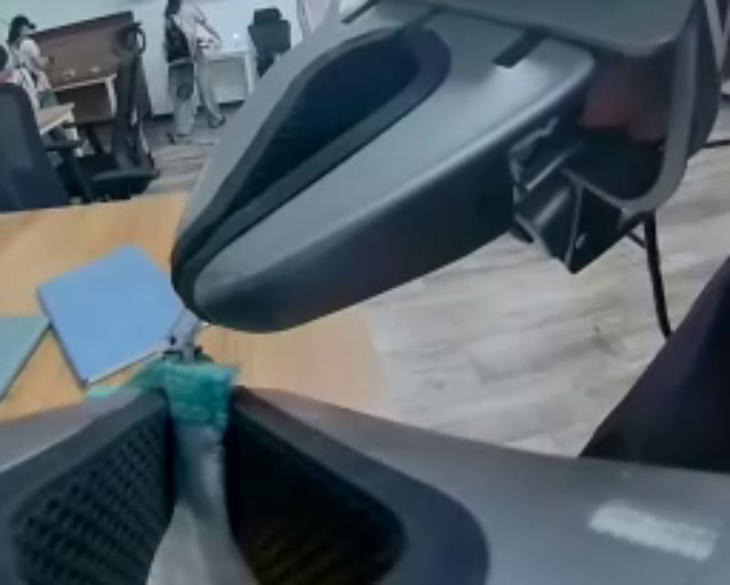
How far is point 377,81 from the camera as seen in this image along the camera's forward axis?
12.2 cm

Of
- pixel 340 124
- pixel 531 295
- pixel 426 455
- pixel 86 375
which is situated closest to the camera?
pixel 426 455

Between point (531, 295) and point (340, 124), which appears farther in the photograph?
point (531, 295)

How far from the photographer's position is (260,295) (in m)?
0.093

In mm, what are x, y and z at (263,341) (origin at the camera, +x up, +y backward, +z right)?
(-51, -434, -98)

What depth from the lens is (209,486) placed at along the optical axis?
0.104 m

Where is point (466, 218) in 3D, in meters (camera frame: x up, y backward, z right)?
(0.015, -0.097, 0.022)

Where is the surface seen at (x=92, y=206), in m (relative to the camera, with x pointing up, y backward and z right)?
(0.141, -0.669, -0.488)

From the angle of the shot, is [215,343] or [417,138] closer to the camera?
[417,138]

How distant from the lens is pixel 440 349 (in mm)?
1551

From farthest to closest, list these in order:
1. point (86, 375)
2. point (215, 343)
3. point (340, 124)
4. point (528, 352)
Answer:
1. point (528, 352)
2. point (215, 343)
3. point (86, 375)
4. point (340, 124)

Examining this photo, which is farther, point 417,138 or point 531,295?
point 531,295

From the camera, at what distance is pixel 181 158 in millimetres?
3092

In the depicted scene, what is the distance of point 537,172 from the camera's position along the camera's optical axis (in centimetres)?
10.8

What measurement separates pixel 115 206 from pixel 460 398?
1.113 metres

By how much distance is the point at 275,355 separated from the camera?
42.0cm

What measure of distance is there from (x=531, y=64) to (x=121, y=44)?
80.17 inches

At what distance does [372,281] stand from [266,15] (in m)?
4.480

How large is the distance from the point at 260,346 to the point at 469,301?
142.0 cm

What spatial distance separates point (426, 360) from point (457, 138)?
1450 millimetres

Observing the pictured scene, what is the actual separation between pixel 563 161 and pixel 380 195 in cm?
6.3

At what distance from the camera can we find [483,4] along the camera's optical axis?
0.326 ft

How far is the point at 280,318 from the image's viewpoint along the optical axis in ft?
0.328
